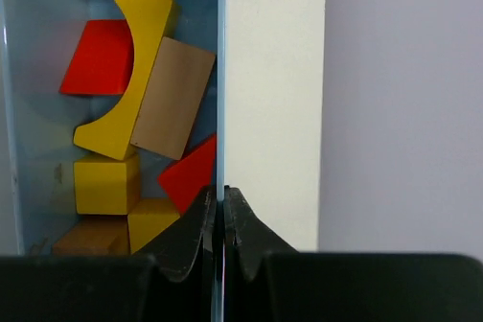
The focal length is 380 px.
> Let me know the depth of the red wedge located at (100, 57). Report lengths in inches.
6.5 inches
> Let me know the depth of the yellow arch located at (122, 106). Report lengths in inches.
6.6 inches
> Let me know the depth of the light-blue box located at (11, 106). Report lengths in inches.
5.0 inches
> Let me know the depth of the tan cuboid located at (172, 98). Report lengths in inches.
6.6 inches
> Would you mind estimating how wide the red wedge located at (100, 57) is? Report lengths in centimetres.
2.6 centimetres
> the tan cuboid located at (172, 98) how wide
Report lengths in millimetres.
24 millimetres
